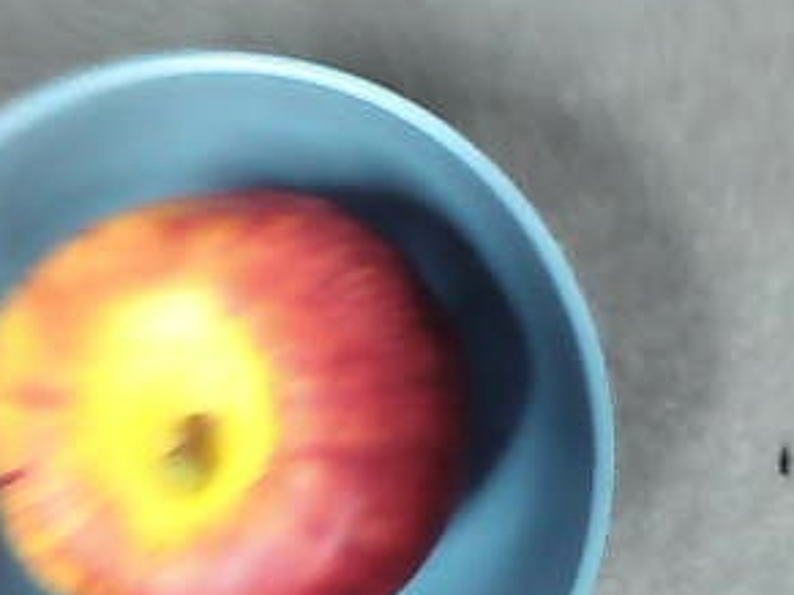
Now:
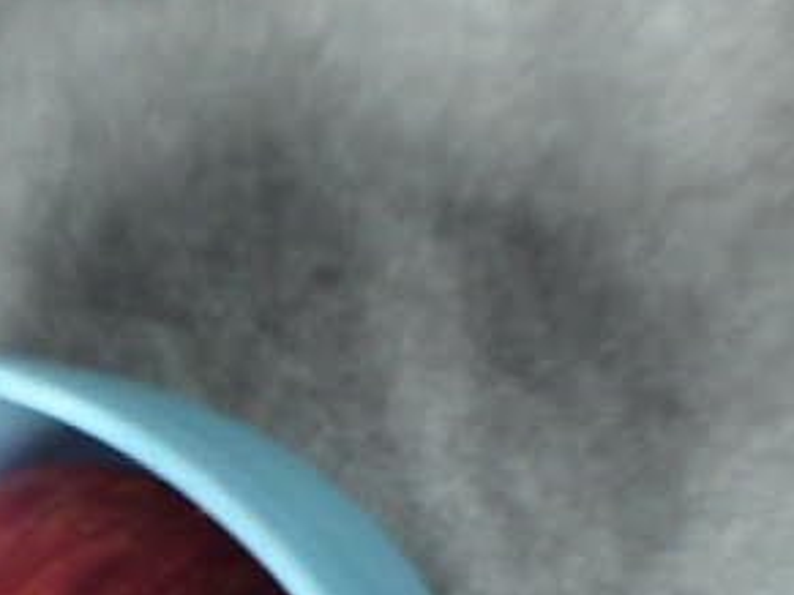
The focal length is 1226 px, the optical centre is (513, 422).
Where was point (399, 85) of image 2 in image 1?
[474, 21]
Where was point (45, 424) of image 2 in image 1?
[262, 173]
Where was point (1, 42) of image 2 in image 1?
out of view
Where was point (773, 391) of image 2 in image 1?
[711, 214]
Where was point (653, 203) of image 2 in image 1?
[637, 97]
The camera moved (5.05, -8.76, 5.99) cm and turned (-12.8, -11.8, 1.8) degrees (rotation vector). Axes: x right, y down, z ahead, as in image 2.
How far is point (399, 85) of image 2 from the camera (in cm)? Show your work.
In image 1: (474, 21)
Lens distortion: small
With the camera's turn undone = (474, 21) rotated by (12.8, 11.8, -1.8) degrees = (720, -324)
Disparity in y = -324 - 85 = -409 px
Pixels from centre = -324 - 422 = -746 px
Depth = (focal length * move down - pixels from centre * move ahead) / disparity = (1226 * (-8.76) - (-746) * 5.99) / (-409) = (-10739.76 - (-4468.54)) / (-409) = -6271.22 / (-409) = 15.3 cm
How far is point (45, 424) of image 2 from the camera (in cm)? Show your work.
In image 1: (262, 173)
Lens distortion: small
With the camera's turn undone = (262, 173) rotated by (12.8, 11.8, -1.8) degrees = (498, -118)
Disparity in y = -118 - 424 = -542 px
Pixels from centre = -118 - 422 = -540 px
Depth = (focal length * move down - pixels from centre * move ahead) / disparity = (1226 * (-8.76) - (-540) * 5.99) / (-542) = (-10739.76 - (-3234.6)) / (-542) = -7505.16 / (-542) = 13.8 cm
